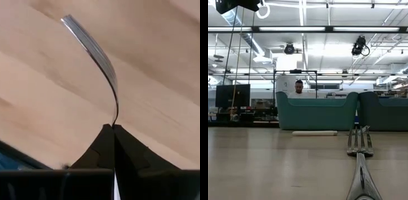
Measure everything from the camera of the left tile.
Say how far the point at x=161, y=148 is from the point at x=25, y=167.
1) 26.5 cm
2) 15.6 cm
2

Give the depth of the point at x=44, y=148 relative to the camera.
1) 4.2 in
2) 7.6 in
2

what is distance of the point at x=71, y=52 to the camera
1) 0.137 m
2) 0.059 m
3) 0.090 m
1

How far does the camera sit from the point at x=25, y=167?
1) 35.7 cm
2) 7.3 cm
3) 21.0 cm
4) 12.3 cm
3

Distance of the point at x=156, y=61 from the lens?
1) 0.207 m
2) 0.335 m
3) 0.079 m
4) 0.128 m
4

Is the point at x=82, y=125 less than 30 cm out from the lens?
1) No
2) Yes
2

